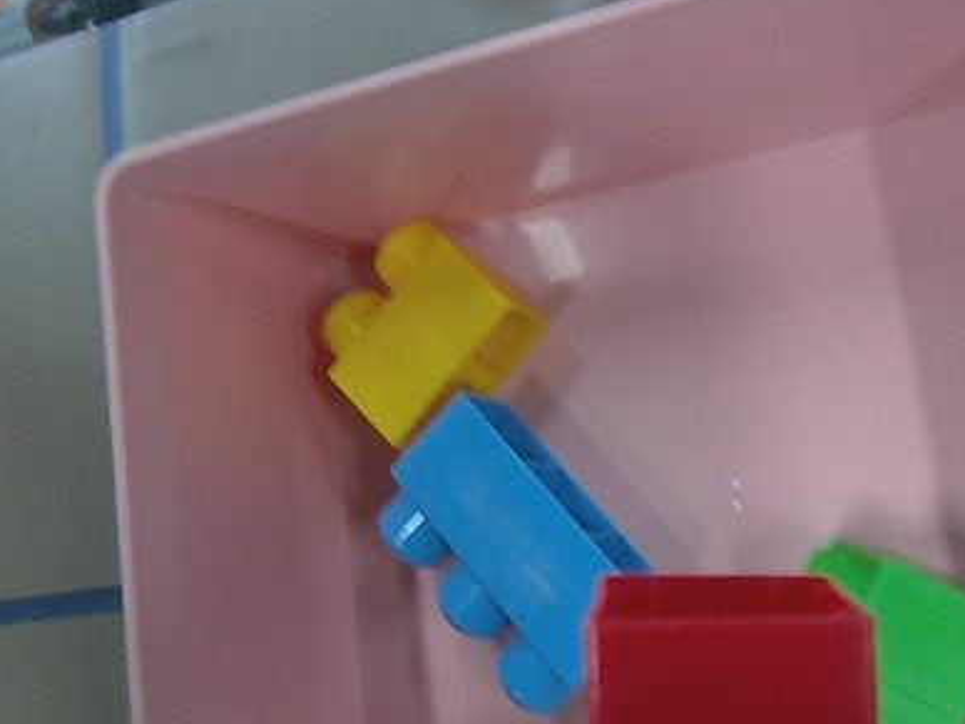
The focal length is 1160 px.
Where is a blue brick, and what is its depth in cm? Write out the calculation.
Pixel: (488, 498)
Edge pixels: (443, 609), (580, 491)
Apparent size = √((580 − 443)² + (609 − 491)²) = 181 px
Real size ≈ 5.9 cm
Depth = focal length × real size ÷ apparent size = 1160 × 5.9 ÷ 181 = 37.8 cm
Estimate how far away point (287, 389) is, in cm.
41.0
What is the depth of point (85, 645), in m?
0.466
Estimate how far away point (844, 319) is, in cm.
37.1
